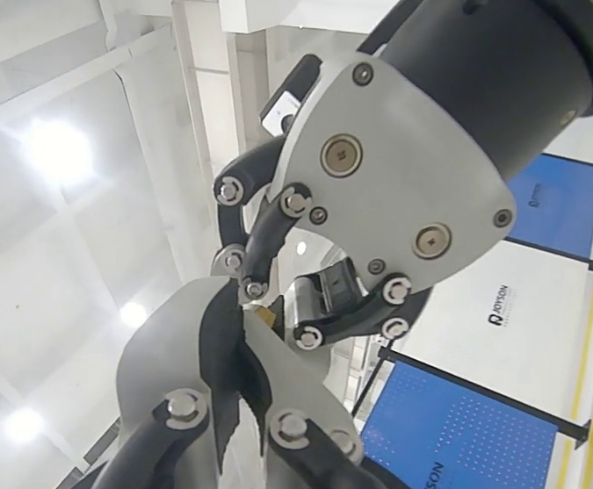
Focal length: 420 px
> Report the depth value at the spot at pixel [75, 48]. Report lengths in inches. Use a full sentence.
Seen from the camera, the spot at pixel [75, 48] lies at a depth of 296.4in.
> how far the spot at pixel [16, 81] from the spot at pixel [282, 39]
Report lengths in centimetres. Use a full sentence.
Measured in 3D, the distance from the spot at pixel [16, 81] to the spot at pixel [282, 39] is 471.4cm.
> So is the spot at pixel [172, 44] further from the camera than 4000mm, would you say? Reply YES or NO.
YES
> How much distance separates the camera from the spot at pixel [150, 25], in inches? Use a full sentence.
The distance from the camera to the spot at pixel [150, 25] is 329.6in.
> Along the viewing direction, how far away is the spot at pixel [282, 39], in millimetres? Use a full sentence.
The distance between the lens and the spot at pixel [282, 39] is 8428mm.
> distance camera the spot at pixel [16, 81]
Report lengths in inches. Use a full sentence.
The range from the camera to the spot at pixel [16, 81] is 271.7in.
